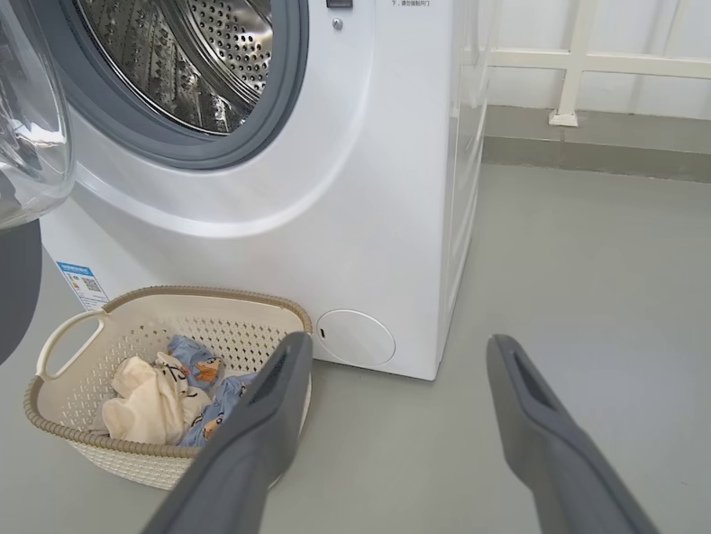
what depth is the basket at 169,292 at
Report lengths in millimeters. about 586 millimeters
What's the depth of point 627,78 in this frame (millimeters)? about 1089 millimeters
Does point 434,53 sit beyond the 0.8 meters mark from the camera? no
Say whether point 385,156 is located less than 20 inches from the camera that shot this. yes
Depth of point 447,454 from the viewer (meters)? about 0.508 meters
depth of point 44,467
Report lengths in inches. about 21.3 inches
